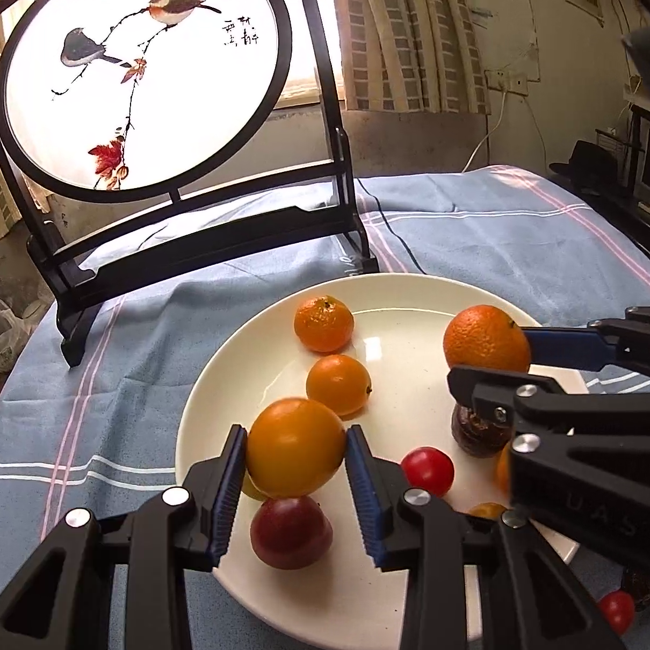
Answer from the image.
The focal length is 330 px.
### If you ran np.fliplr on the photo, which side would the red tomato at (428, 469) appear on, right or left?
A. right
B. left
B.

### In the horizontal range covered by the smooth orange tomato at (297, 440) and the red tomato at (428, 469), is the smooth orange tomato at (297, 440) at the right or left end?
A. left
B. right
A.

